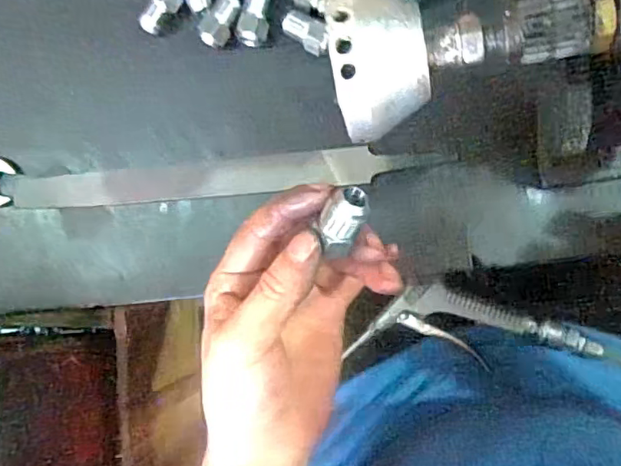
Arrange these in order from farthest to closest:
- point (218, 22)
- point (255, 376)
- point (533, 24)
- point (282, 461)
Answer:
point (218, 22) → point (282, 461) → point (255, 376) → point (533, 24)

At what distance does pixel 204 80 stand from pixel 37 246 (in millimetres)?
170

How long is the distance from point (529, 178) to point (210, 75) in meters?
0.214

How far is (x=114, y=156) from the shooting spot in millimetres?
394

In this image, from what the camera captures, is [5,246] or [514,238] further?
[5,246]

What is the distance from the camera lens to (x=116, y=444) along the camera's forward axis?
45.4 cm

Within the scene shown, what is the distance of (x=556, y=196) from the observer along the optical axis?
0.339 meters

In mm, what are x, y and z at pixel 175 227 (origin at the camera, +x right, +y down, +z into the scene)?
(-93, -3, 393)

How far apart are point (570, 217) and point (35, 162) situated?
36.5 cm

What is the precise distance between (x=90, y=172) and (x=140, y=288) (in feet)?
0.286

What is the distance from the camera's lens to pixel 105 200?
15.43 inches

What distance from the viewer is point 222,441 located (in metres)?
0.251

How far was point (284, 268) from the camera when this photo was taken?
0.765ft

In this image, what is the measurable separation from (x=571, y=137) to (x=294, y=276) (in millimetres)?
201

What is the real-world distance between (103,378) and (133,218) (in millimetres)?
148

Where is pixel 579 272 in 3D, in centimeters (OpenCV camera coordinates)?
(21.2, 3.1, 43.1)

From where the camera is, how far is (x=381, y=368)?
472mm

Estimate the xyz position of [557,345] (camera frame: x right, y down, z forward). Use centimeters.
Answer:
(19.9, 9.0, 43.8)

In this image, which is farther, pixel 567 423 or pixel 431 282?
pixel 431 282

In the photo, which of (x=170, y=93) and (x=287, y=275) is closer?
(x=287, y=275)

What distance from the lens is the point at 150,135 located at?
0.387 metres

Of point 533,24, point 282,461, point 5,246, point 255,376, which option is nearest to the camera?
point 533,24

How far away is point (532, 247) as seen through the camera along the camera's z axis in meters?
0.350
